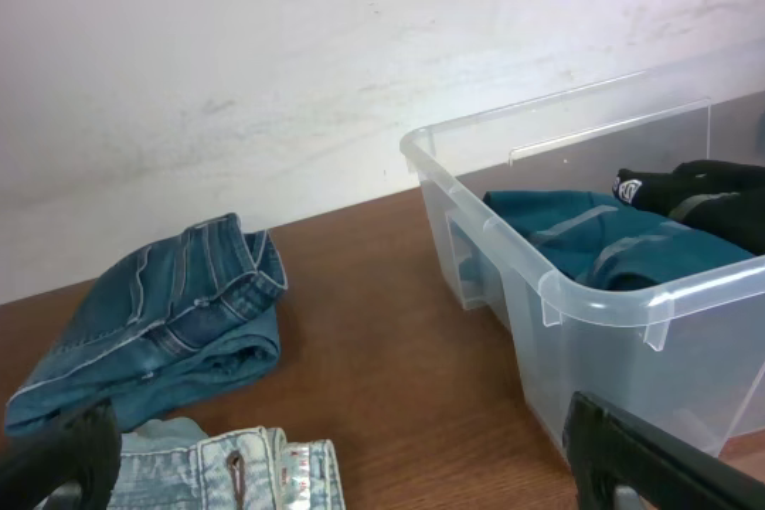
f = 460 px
Operator: As the frame is displayed, does the container located at (x=679, y=347) sit down or up from the teal garment located at (x=619, y=248)?
Robot: down
Operator: If we moved the container located at (x=679, y=347) instead of the camera, which way sideways would it need to go to be horizontally centred in the photo?
Robot: left
Operator: To narrow the gripper's gap from the teal garment located at (x=619, y=248), is a move to the left or to the right needed?
Robot: right
Operator: What depth direction, closer to the camera or farther from it, takes the teal garment located at (x=619, y=248) to the container located at (x=679, y=347)?
Robot: closer
